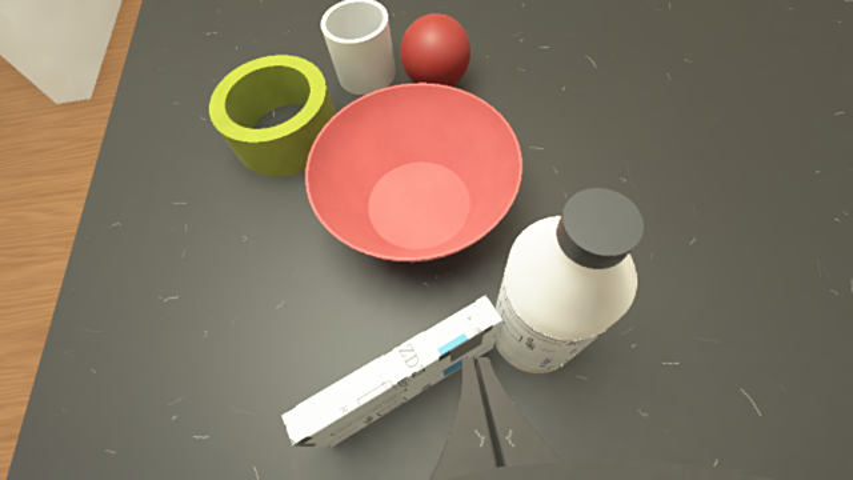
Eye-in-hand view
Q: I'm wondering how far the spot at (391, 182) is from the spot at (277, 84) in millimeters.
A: 152 mm
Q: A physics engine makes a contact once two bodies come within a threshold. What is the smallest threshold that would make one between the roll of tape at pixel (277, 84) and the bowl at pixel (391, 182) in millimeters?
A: 28 mm
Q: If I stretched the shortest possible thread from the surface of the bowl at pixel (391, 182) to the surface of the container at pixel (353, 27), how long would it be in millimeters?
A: 63 mm
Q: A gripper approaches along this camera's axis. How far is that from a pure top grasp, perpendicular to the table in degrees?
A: 27 deg
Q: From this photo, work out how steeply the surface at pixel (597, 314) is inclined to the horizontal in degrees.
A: 61 deg
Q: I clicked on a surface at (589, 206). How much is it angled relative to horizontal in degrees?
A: 0 deg
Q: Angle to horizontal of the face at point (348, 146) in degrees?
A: 60 deg
